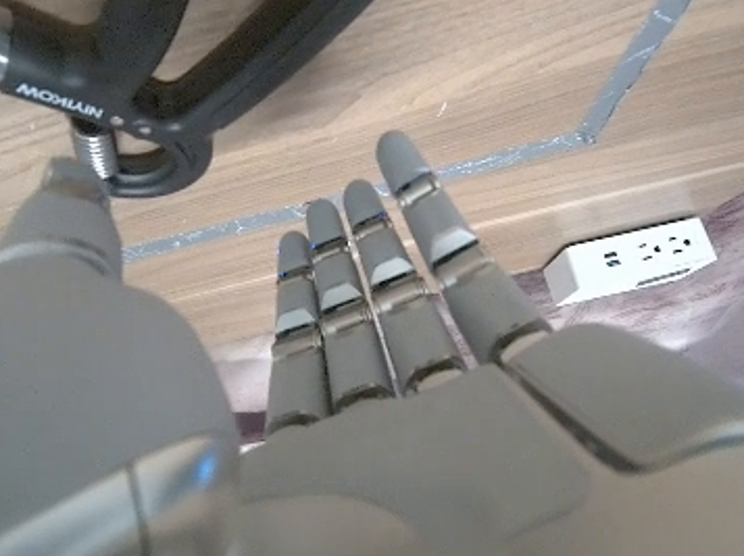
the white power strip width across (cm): 5.4
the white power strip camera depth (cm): 46.6
